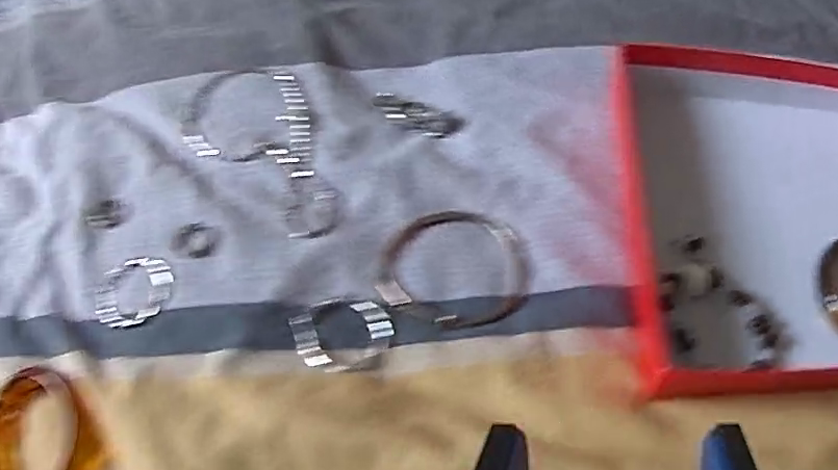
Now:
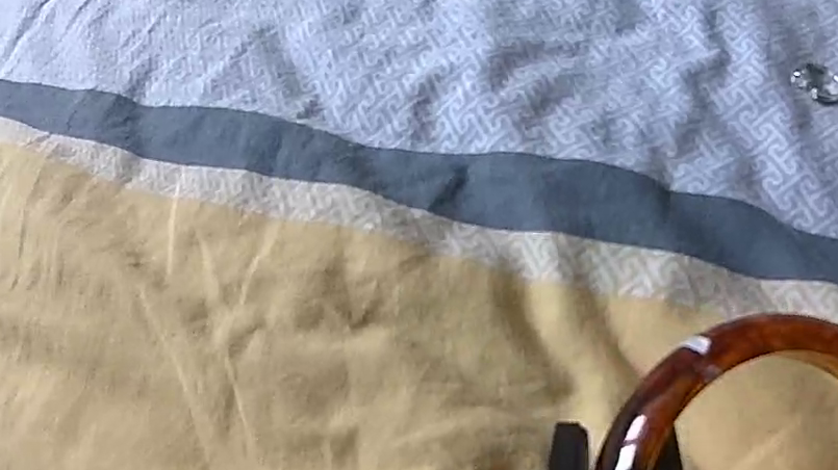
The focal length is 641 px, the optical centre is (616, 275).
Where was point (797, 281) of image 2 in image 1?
[64, 353]
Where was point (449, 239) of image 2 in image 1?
out of view
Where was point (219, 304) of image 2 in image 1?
out of view
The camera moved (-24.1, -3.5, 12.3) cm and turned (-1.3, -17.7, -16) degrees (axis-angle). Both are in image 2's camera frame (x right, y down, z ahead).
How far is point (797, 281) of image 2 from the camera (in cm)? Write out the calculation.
Match in image 1: (64, 353)
Lens distortion: too large to triangulate
Depth by eye ≈ 17.5 cm
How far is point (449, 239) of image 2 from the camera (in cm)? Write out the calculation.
Match in image 1: out of view, so can't triangulate
Depth by eye ≈ 17.5 cm
